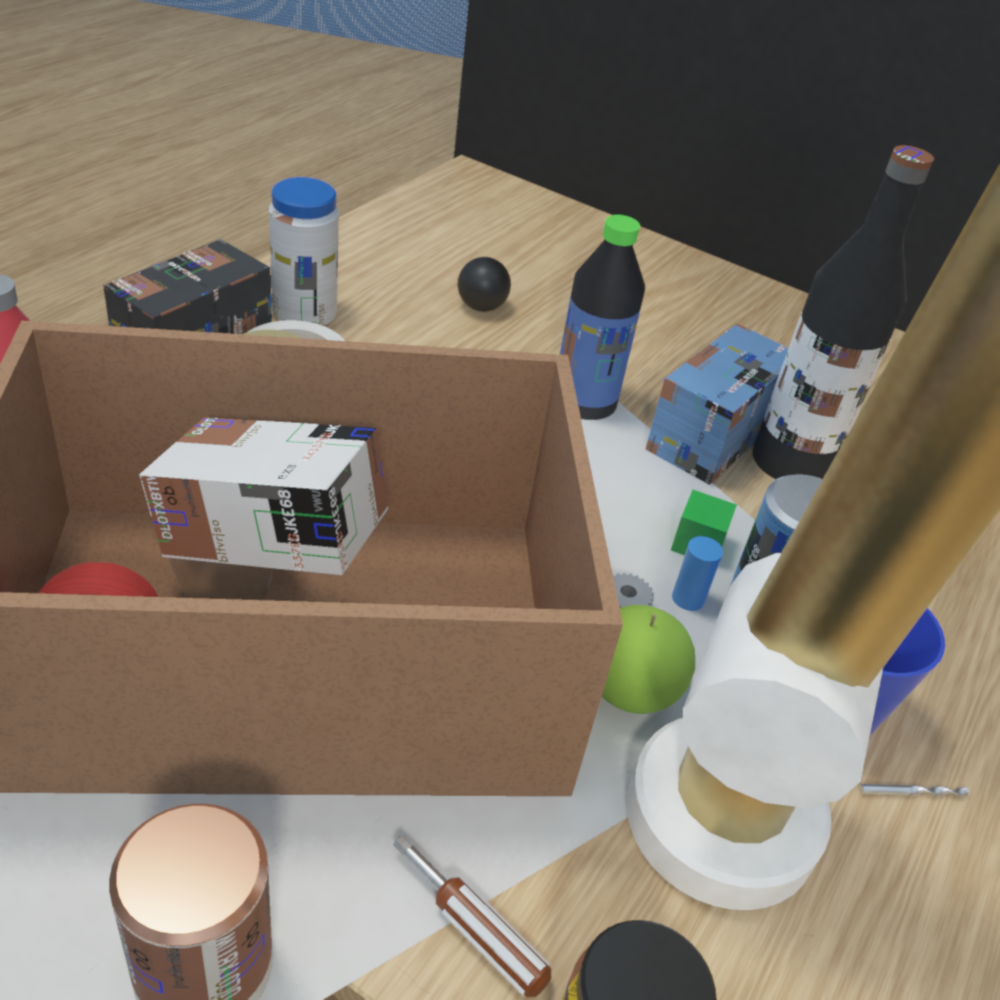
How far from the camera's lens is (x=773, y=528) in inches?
29.51

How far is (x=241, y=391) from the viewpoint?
76.0 cm

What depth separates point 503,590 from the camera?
2.680ft

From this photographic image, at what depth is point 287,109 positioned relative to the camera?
2948mm

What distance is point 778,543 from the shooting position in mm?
751

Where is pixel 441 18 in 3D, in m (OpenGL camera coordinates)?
(-0.185, 1.526, -3.342)

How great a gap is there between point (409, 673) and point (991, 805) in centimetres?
42.6

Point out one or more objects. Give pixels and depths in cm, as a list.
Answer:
- bottle (842, 332): 85.8 cm
- cylinder (697, 573): 80.2 cm

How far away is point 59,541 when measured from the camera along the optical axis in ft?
2.621

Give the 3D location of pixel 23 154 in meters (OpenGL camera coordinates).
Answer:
(-1.158, 0.840, -2.562)

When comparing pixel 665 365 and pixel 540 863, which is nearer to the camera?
pixel 540 863

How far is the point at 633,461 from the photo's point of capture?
96.1 centimetres

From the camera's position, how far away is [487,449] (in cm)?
81.2

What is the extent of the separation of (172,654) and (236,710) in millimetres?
58

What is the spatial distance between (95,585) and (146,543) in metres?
0.149

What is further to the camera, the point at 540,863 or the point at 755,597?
the point at 540,863

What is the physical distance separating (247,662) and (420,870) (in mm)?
166

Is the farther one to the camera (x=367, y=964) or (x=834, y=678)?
(x=367, y=964)
